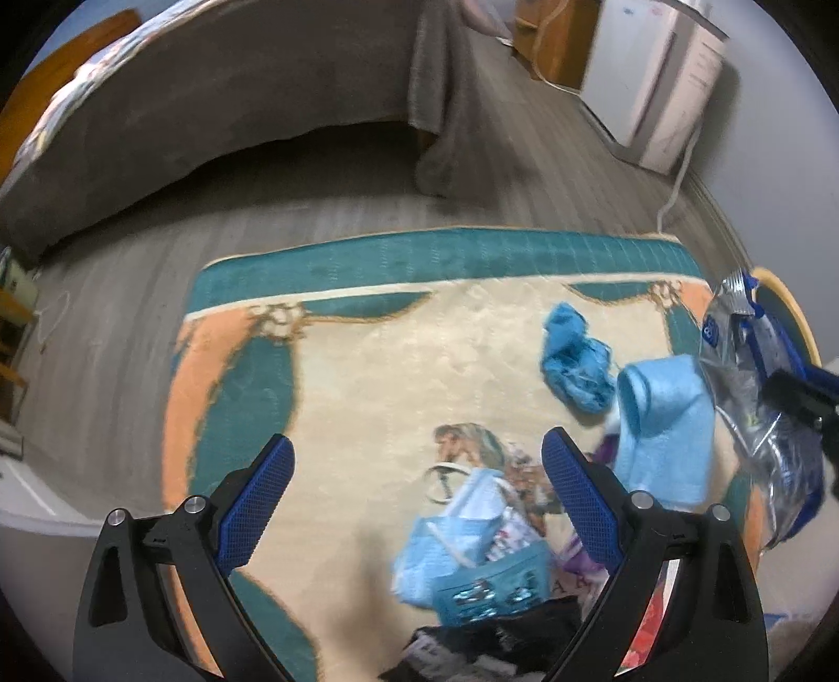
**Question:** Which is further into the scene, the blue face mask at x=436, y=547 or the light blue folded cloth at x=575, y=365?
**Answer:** The light blue folded cloth.

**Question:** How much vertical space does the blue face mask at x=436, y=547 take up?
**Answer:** 0.039 m.

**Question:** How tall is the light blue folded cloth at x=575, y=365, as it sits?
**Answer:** 0.033 m.

